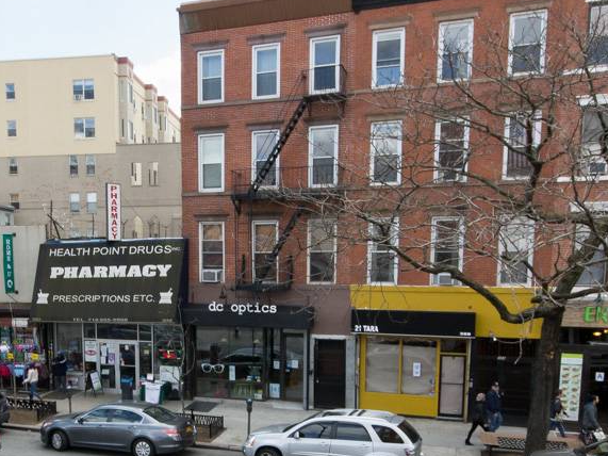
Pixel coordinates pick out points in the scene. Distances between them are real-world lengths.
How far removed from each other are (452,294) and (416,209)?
197 inches

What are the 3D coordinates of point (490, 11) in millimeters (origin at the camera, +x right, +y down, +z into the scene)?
(5318, -6216, 21504)

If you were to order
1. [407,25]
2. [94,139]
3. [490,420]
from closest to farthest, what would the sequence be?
[490,420], [407,25], [94,139]

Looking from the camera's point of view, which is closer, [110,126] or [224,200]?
[224,200]

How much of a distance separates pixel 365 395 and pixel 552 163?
888cm

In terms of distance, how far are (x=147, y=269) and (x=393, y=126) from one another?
9438 mm

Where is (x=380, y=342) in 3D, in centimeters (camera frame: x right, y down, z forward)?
(247, 381, 2179)

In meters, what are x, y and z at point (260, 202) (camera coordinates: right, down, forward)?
(-1.54, -0.79, 22.57)

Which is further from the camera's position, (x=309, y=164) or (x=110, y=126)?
(x=110, y=126)

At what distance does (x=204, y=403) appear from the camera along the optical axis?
859 inches

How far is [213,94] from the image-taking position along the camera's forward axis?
2385 centimetres

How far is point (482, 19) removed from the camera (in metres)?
21.4

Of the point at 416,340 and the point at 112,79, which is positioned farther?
the point at 112,79

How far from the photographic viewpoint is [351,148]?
73.3ft

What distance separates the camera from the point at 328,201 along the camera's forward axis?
19.1 m

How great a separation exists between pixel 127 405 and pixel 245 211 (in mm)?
8443

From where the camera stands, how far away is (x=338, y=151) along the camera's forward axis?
2249 cm

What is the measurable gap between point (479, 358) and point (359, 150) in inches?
299

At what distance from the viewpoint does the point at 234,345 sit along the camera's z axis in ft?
75.0

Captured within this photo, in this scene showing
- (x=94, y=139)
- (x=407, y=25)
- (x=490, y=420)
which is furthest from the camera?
(x=94, y=139)

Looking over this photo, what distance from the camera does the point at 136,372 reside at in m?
23.4

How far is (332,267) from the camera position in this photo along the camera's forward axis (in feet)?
72.3

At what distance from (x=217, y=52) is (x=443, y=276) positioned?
35.8 ft
